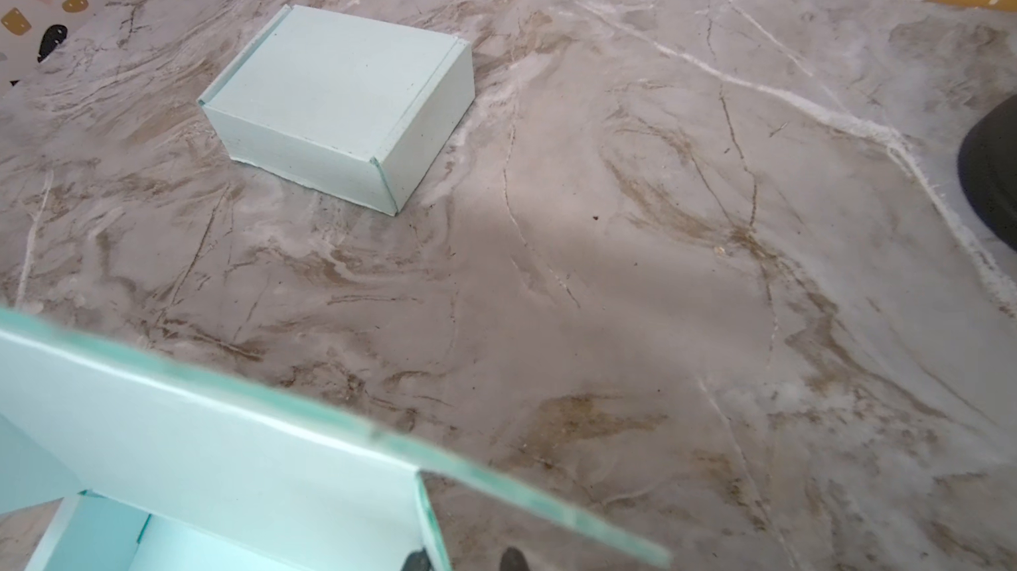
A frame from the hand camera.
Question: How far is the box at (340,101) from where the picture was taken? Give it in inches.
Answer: 10.7in

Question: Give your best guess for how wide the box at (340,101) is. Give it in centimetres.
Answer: 11.3cm

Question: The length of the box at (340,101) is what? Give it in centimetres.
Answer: 16.1cm

